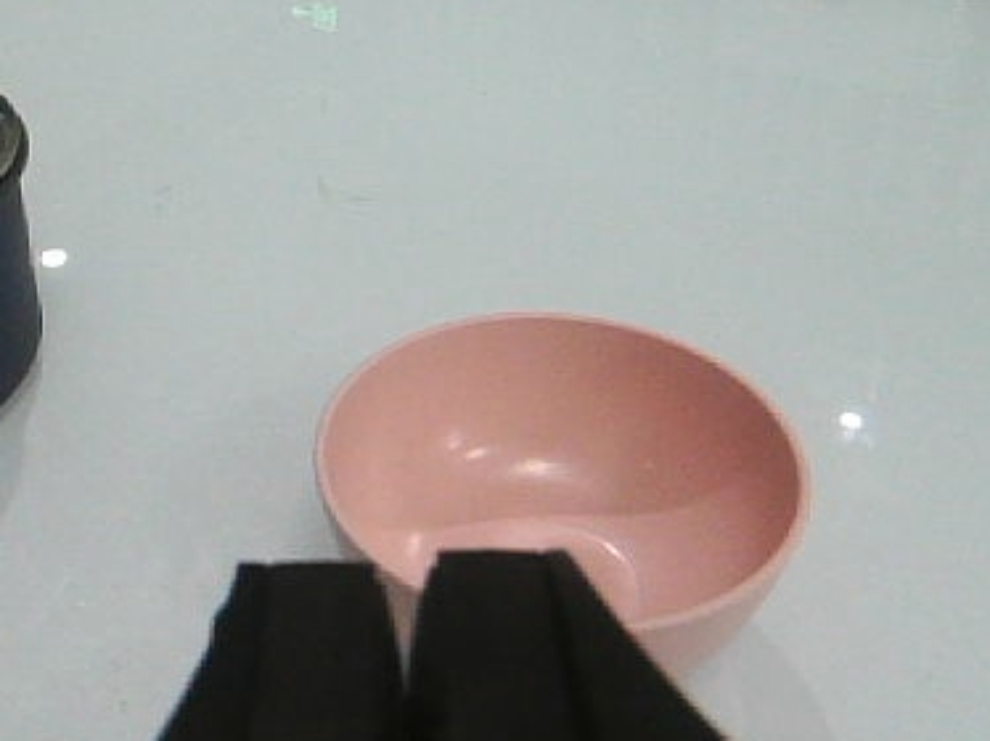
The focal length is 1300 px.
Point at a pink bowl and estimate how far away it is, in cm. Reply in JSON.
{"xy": [588, 437], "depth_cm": 41.3}
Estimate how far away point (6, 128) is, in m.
0.459
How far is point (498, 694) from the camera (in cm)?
9.5
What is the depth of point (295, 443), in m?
0.453
